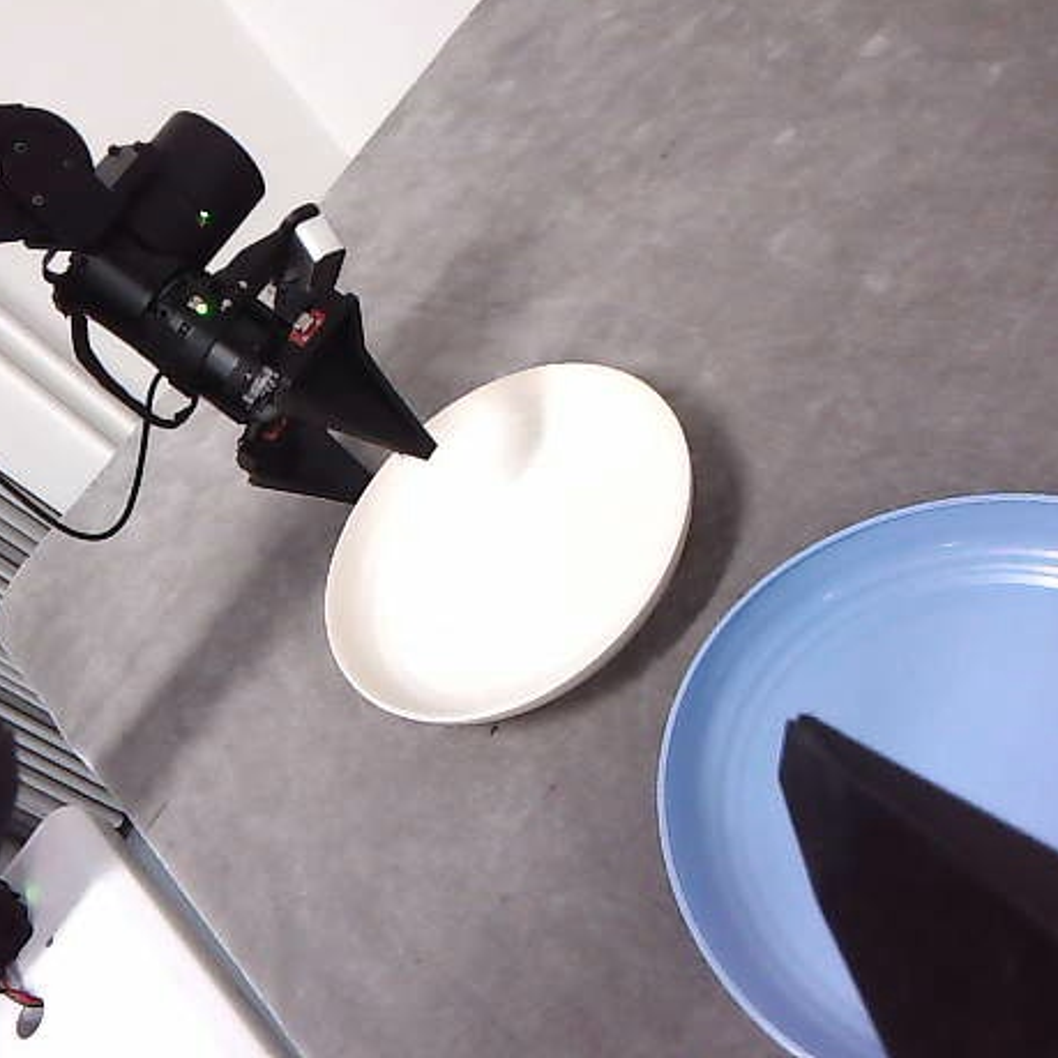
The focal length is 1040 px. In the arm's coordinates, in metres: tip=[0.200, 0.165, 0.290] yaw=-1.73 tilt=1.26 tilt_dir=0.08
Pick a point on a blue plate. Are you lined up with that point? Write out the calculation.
Blue plate: at (946, 630)
Where the gripper would land if it went straight down: below the image
Error right in the image ≈ 0.052 m
Error up in the image ≈ 0.158 m
Image right, in the arm's axes = (cos(yaw), sin(yaw)) = (cos(-1.73), sin(-1.73)) = (-0.159, -0.987)
Image up, in the arm's axes = (-sin(yaw), cos(yaw)) = (0.987, -0.159)
Move = error right × image right + error up × image up = 0.052 × (-0.159, -0.987) + 0.158 × (0.987, -0.159) = (0.148, -0.076) m
Goal = tip + move = (0.200, 0.165) + (0.148, -0.076) = (0.348, 0.089) m
Distance to move = √(0.148² + (-0.076)²) = 0.166 m
Lined up (within 0.02 m)? 0.166 ≥ 0.02, so no
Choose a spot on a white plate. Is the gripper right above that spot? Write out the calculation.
White plate: at (501, 563)
Where the gripper would land if it went straight down: below the image
Error right in the image ≈ -0.112 m
Error up in the image ≈ 0.274 m
Image right, in the arm's axes = (cos(yaw), sin(yaw)) = (cos(-1.73), sin(-1.73)) = (-0.159, -0.987)
Image up, in the arm's axes = (-sin(yaw), cos(yaw)) = (0.987, -0.159)
Move = error right × image right + error up × image up = -0.112 × (-0.159, -0.987) + 0.274 × (0.987, -0.159) = (0.288, 0.067) m
Goal = tip + move = (0.200, 0.165) + (0.288, 0.067) = (0.488, 0.232) m
Distance to move = √(0.288² + 0.067²) = 0.296 m
Lined up (within 0.02 m)? 0.296 ≥ 0.02, so no
